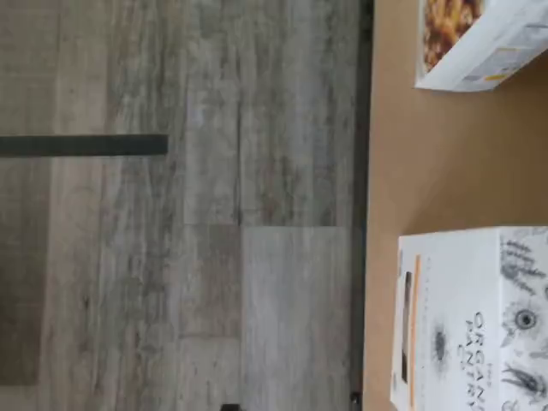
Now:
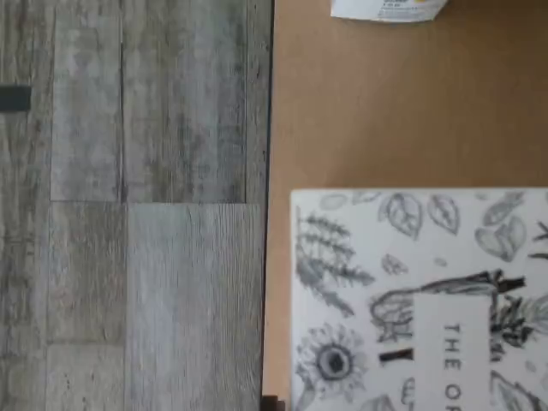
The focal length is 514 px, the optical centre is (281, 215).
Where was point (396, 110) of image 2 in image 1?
[466, 157]
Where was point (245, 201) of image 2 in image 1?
[335, 224]
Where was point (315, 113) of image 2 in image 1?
[403, 160]
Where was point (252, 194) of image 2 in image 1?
[340, 219]
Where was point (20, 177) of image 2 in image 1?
[160, 206]
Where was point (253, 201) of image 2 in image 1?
[341, 224]
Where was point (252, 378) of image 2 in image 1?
[341, 367]
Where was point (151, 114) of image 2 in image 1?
[261, 156]
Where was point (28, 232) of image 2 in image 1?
[165, 249]
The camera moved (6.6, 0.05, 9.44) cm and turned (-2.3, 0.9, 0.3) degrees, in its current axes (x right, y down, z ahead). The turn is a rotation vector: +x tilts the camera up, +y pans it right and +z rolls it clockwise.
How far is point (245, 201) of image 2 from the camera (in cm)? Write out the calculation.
In image 1: (335, 224)
Lens distortion: small
Without the rotation = (335, 224) rotated by (2.3, -0.9, -0.3) degrees = (327, 203)
Parallax in x = 327 − 245 = 82 px
Pixels from centre = 327 − 281 = 46 px
Depth = (focal length × move right − pixels from centre × move ahead) / parallax = (514 × 6.6 − 46 × 9.44) / 82 = (3392.4 − 434.24) / 82 = 2958.16 / 82 = 36.1 cm
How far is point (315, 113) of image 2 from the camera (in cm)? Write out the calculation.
In image 1: (403, 160)
Lens distortion: small
Without the rotation = (403, 160) rotated by (2.3, -0.9, -0.3) degrees = (395, 139)
Parallax in x = 395 − 315 = 80 px
Pixels from centre = 395 − 281 = 114 px
Depth = (focal length × move right − pixels from centre × move ahead) / parallax = (514 × 6.6 − 114 × 9.44) / 80 = (3392.4 − 1076.16) / 80 = 2316.24 / 80 = 29.0 cm
